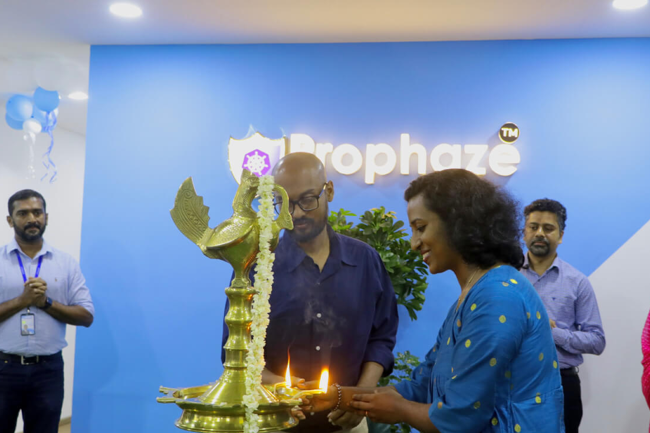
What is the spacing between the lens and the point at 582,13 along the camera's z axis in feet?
13.1

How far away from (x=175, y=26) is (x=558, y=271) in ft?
9.32

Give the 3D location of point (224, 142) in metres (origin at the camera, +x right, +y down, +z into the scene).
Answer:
(-0.68, -0.50, 4.73)

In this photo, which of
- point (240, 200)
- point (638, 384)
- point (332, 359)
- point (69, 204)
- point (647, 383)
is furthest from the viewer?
point (69, 204)

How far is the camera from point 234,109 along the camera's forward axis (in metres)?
4.73

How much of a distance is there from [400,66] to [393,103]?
0.83 feet

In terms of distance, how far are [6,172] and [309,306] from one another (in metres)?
5.53

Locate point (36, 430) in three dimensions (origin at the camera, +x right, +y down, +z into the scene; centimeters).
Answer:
(-163, 122, 403)

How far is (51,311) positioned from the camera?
4163 millimetres

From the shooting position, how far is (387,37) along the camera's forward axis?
4.53 m

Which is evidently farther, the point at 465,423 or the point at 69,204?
the point at 69,204

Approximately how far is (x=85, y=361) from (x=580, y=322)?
3.23 meters

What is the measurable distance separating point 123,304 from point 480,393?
3.61m

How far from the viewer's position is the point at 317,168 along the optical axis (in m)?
2.24

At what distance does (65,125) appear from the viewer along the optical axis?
7.62 m

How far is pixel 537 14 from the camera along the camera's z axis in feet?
13.2

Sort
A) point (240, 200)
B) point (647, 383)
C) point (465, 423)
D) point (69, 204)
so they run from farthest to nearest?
1. point (69, 204)
2. point (647, 383)
3. point (465, 423)
4. point (240, 200)

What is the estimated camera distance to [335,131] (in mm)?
4620

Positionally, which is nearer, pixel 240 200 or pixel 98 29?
pixel 240 200

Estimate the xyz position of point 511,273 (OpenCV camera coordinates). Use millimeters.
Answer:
(481, 146, 1747)

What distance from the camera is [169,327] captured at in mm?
4688

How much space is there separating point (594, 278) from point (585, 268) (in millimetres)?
81

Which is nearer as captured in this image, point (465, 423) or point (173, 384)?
point (465, 423)
